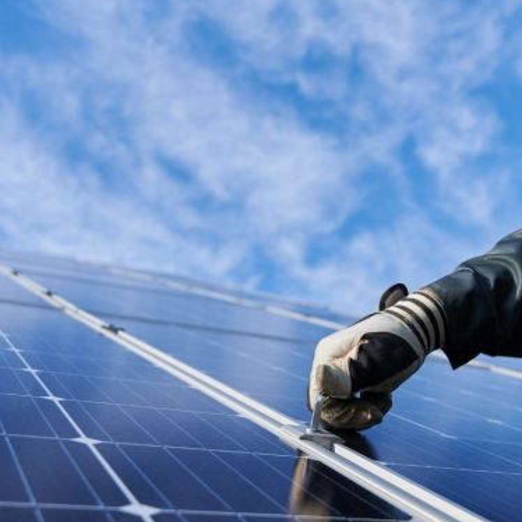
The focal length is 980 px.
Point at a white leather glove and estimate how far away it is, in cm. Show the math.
Location: (374, 359)
Endpoints: (320, 420), (434, 296)
Span in the image = √((434 − 320)² + (420 − 296)²) = 168 px
True span ≈ 14.2 cm
Distance from the camera = focal length × true span ÷ span in the image = 980 × 14.2 ÷ 168 = 82.8 cm
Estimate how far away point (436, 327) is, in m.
0.824
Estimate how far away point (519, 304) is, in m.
0.832
